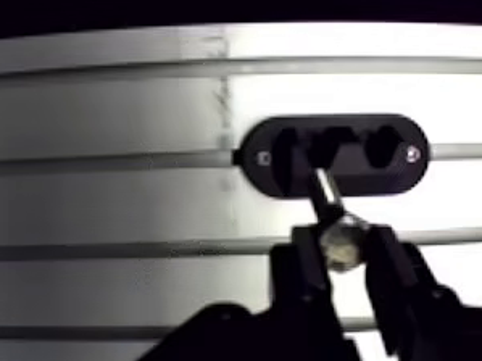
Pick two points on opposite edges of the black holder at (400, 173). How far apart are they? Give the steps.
Actual size ~ 10.8 cm
Opposite edges: (232, 157), (429, 157)
Size in pixels = 429 - 232 = 197 px
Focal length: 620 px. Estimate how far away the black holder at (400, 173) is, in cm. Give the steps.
Depth = focal length * actual size / size in pixels = 620 * 10.8 / 197 = 34.0 cm
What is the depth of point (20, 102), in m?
0.332
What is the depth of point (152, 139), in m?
0.336
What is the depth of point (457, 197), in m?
0.343
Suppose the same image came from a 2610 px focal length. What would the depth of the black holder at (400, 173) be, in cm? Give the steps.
Depth = focal length * actual size / size in pixels = 2610 * 10.8 / 197 = 143.1 cm
